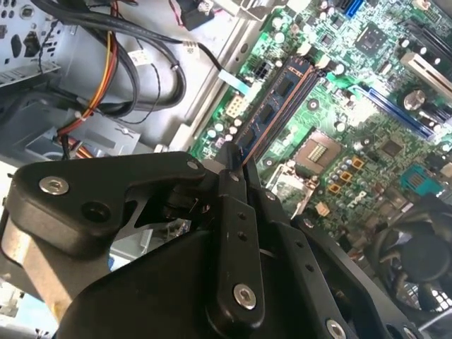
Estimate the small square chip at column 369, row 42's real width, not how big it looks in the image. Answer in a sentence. Side to side, the width of the small square chip at column 369, row 42 is about 2.3 centimetres.
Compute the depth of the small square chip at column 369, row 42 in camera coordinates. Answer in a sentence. In camera coordinates, the small square chip at column 369, row 42 has a depth of 24.9 centimetres.
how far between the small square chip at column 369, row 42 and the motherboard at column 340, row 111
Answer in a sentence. The actual distance between the small square chip at column 369, row 42 and the motherboard at column 340, row 111 is close to 6.5 centimetres.
